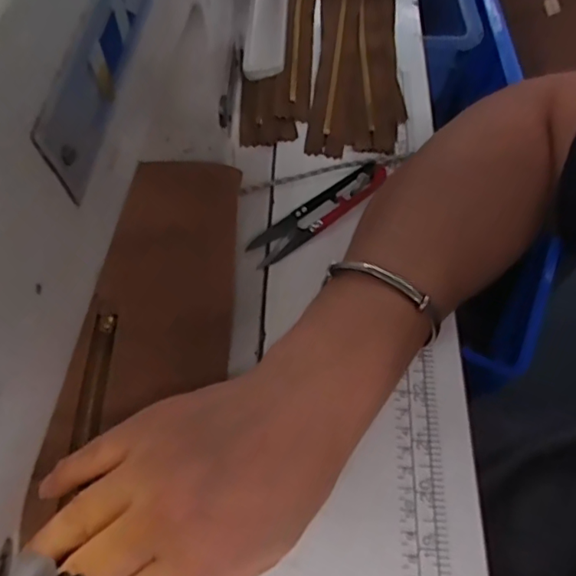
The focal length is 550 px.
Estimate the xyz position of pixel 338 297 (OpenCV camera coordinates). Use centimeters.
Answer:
(2.4, 0.5, 26.5)

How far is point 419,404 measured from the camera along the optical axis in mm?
297

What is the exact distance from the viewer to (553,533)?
1.344 feet

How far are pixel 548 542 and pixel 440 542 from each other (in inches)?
7.80

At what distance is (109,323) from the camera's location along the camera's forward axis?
0.988ft

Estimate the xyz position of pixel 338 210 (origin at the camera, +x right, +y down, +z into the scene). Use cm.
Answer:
(3.2, -4.9, 35.3)

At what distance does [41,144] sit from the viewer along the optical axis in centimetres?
11.9

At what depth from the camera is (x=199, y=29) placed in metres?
0.263

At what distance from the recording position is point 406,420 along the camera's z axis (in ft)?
0.958

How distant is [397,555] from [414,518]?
19 millimetres

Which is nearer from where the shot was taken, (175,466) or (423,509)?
(175,466)

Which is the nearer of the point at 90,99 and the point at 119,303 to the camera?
the point at 90,99

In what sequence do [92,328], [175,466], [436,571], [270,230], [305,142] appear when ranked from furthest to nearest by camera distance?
[305,142]
[270,230]
[92,328]
[436,571]
[175,466]

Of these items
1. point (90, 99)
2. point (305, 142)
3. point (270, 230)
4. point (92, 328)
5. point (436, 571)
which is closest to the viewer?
point (90, 99)

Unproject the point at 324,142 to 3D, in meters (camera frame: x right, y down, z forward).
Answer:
(0.025, -0.100, 0.384)

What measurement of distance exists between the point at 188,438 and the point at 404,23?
380 mm

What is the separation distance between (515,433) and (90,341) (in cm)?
34.3

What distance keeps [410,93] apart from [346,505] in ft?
0.948

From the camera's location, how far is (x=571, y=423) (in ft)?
1.492

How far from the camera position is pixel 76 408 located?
0.282 metres

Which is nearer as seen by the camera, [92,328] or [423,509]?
[423,509]

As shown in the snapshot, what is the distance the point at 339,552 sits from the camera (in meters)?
0.262

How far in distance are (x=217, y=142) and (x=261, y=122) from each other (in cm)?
6.7
